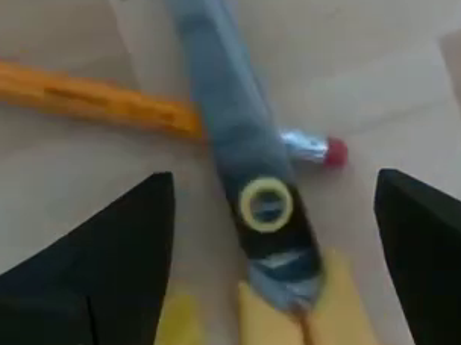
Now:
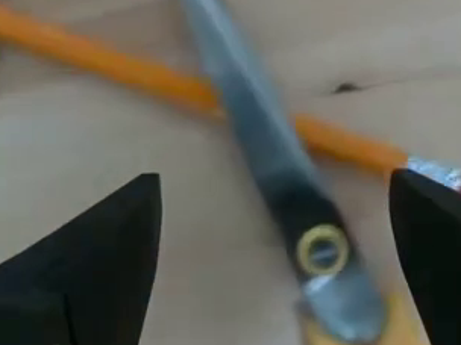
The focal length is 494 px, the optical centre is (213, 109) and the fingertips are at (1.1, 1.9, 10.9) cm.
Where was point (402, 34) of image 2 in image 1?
[329, 83]
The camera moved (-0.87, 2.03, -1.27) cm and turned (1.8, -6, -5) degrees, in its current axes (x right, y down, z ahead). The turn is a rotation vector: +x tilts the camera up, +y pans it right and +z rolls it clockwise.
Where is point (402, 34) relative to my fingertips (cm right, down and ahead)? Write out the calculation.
In image 1: (329, 83)
Lens distortion: small
Without the rotation = (329, 83) rotated by (-1.8, 6, 5) degrees = (386, 111)
Disparity in y = 111 - 34 = 77 px
Pixels from centre = 111 - 109 = 2 px
Depth = (focal length × move down - pixels from centre × move ahead) / disparity = (494 × 2.03 - 2 × (-1.27)) / 77 = (1002.82 - (-2.54)) / 77 = 1005.36 / 77 = 13.1 cm
Right of the camera = (x - centre x) × depth / focal length = (402 - 213) × 13.1 / 494 = 5.0 cm
Down from the camera = (y - centre y) × depth / focal length = (34 - 109) × 13.1 / 494 = -2.0 cm
From the fingertips = (right, down, depth) - fingertips = (5.0, -2.0, 13.1) - (1.1, 1.9, 10.9) = (3.9, -3.9, 2.2) cm
Would the fingertips close on that exact spot? no
